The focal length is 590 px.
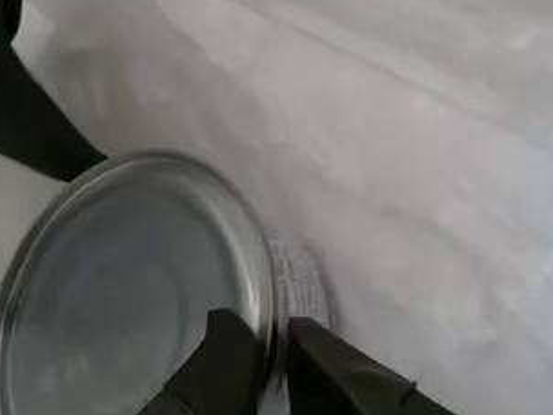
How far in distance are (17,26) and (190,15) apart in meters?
0.081

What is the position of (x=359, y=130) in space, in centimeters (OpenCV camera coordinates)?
(2.1, -2.0, 15.5)

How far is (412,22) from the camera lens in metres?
0.158

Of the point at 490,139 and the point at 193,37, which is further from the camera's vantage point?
the point at 193,37

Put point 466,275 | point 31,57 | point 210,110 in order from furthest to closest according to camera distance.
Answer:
point 31,57 > point 210,110 > point 466,275

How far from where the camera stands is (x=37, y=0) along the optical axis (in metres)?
0.267

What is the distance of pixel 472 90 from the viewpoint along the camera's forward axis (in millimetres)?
143

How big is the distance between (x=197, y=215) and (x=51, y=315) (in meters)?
0.049

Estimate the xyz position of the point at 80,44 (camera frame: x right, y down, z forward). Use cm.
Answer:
(-8.0, -6.6, 23.5)

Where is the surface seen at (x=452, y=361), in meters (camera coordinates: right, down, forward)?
(0.036, 0.032, 0.125)

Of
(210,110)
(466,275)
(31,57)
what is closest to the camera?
(466,275)

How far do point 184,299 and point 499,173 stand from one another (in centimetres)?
7.3

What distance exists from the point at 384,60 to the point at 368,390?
10.4cm

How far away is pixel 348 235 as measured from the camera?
146 millimetres

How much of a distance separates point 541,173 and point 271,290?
0.062 m

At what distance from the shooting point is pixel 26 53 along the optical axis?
25.6cm

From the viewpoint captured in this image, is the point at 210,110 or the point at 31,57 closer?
the point at 210,110

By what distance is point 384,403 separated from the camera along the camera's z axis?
0.236ft

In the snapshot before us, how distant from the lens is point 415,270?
0.135m

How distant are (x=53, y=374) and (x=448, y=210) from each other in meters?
0.100

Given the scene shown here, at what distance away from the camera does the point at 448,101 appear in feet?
0.477

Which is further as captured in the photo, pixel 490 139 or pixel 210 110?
pixel 210 110

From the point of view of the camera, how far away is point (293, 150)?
16.3 cm
